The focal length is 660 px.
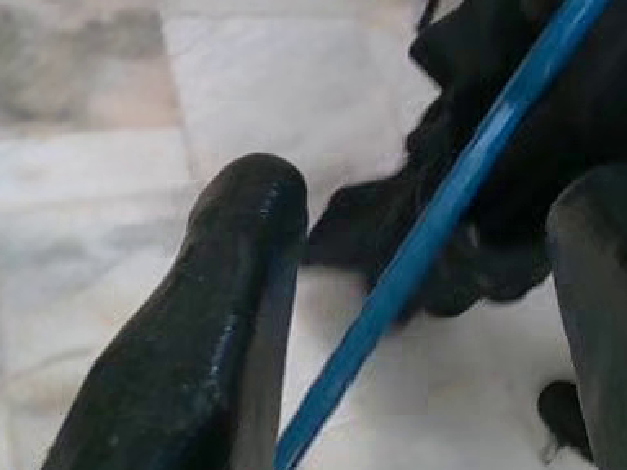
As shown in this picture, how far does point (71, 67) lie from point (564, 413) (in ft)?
2.851

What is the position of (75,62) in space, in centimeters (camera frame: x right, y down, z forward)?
(-37.0, -27.1, 105.1)

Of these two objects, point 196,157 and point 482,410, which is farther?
point 196,157

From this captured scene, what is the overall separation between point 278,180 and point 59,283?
0.868 metres

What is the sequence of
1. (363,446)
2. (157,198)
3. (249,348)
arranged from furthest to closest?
(157,198), (363,446), (249,348)

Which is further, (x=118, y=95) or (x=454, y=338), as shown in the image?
(x=118, y=95)

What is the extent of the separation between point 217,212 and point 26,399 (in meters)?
0.847

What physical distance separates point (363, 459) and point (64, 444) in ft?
2.502

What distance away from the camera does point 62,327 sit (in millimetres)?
875

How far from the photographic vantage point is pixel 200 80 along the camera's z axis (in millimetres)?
1029

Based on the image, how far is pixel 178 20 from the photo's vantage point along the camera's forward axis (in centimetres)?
108.1

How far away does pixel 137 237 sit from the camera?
36.29 inches

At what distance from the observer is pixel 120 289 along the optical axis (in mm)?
892

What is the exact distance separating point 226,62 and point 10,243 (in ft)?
1.334

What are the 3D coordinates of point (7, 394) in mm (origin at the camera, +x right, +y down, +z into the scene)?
(-365, 190, 845)

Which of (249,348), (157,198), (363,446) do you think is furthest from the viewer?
(157,198)

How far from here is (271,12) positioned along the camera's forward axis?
3.559 ft

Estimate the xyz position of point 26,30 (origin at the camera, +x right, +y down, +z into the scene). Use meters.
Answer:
(-0.460, -0.332, 1.082)

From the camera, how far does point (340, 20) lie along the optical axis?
1.074 metres

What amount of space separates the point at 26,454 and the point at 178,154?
1.395 ft

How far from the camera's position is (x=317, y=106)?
1002mm

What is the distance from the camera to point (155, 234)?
3.023 ft

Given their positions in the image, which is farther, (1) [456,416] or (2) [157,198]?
(2) [157,198]
